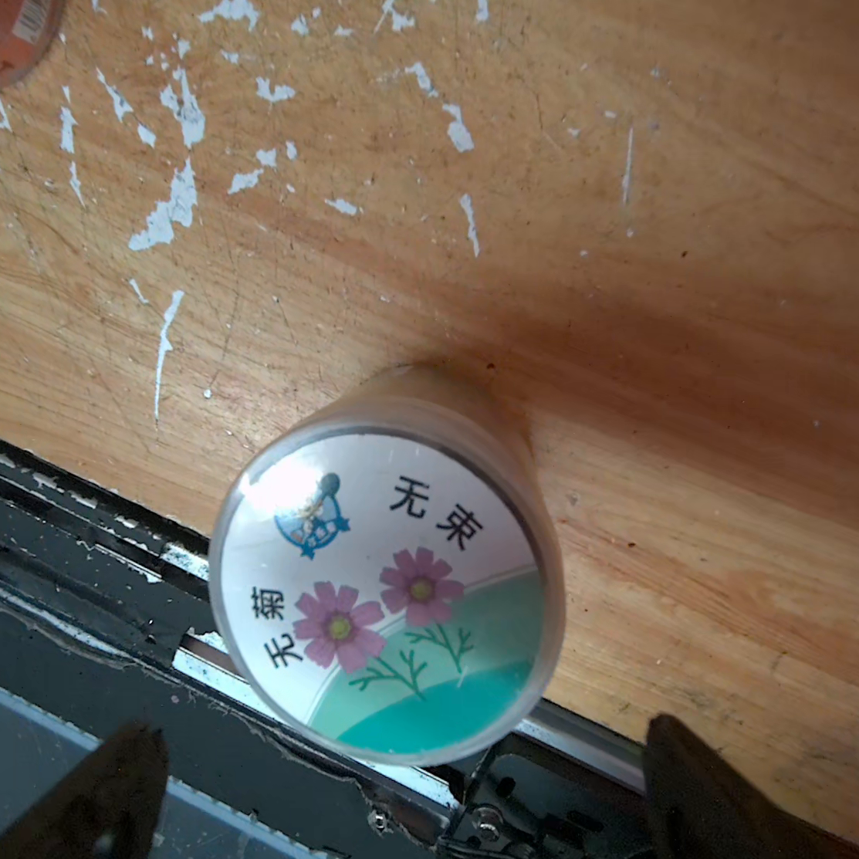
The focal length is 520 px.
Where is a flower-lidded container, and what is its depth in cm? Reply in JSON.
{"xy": [387, 592], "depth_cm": 11.8}
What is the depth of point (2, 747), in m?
0.279
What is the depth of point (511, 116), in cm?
16.7
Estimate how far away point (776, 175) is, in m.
0.159
